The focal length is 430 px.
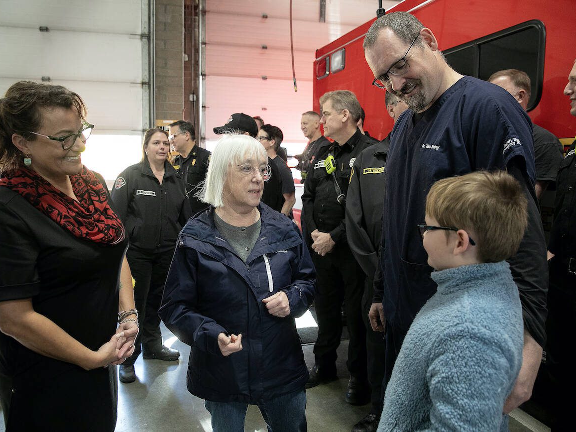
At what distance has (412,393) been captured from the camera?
3.61 feet

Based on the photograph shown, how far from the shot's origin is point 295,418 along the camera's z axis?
75.3 inches

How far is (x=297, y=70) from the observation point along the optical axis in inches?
336

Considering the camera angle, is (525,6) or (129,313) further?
(525,6)

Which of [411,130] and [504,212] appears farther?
[411,130]

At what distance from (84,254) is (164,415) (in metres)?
2.05

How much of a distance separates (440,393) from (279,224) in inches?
45.2

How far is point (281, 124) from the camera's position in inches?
342

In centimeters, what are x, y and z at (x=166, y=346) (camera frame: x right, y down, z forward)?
(-120, 128, 423)

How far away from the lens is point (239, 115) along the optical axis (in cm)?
413

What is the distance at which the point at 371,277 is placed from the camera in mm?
2911

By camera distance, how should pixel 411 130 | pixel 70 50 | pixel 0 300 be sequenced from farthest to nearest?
pixel 70 50 > pixel 411 130 > pixel 0 300

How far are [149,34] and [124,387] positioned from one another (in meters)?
6.41

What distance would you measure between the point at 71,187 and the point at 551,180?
2.51 m

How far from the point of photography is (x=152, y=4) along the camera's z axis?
301 inches

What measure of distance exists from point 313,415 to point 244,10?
725 centimetres

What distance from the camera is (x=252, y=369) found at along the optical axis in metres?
1.80

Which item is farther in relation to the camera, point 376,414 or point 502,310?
point 376,414

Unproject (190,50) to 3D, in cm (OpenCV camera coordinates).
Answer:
(-198, -335, 871)

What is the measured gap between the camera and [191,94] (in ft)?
28.7

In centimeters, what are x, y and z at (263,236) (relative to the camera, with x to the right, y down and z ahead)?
(-11, 9, 194)

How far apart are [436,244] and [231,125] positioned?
10.5 feet

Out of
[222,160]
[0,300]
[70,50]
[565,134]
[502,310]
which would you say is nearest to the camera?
[502,310]
